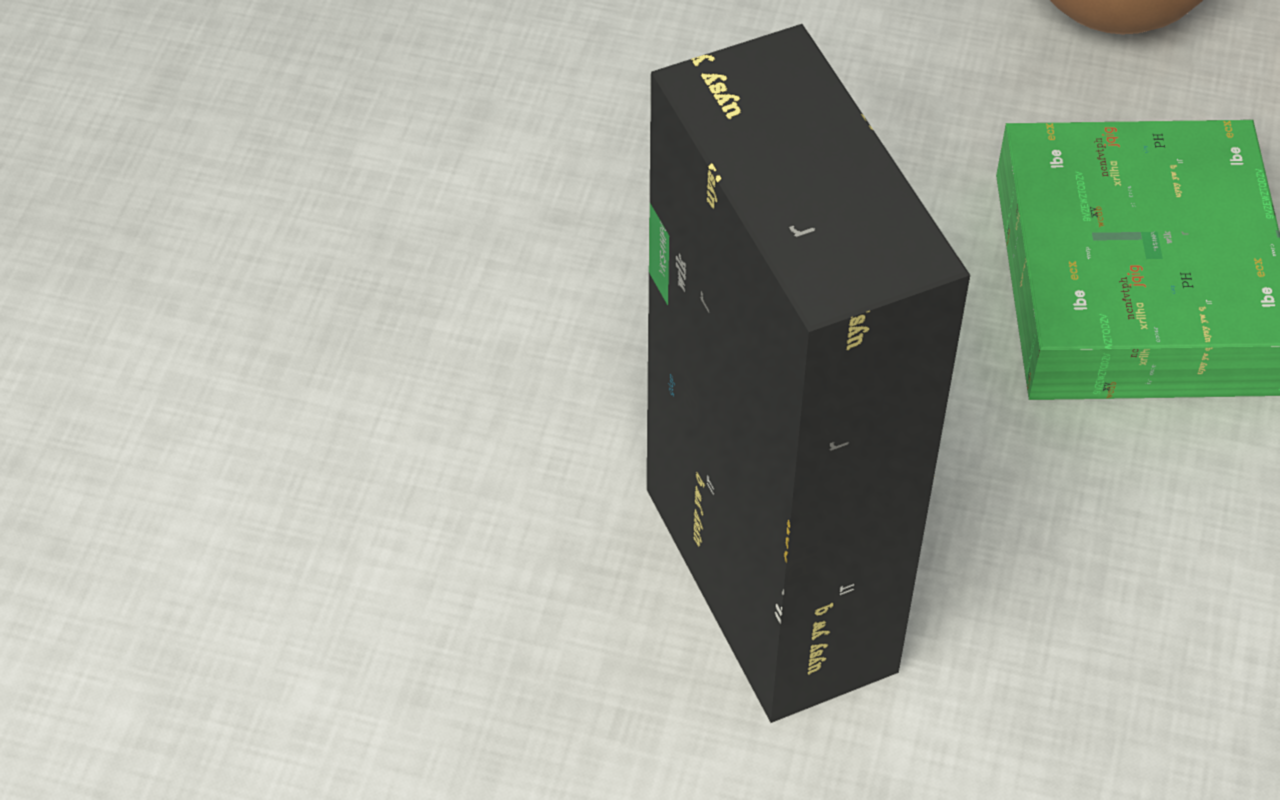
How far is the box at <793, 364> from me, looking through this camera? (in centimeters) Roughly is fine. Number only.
54
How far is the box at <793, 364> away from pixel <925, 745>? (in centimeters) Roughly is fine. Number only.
16
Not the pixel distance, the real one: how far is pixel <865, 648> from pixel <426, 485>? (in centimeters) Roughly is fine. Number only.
14
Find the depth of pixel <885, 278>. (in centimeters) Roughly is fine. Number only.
53
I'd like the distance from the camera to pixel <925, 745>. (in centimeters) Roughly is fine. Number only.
66
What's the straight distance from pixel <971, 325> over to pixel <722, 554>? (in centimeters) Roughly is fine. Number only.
14
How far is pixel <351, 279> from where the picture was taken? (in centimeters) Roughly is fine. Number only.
75
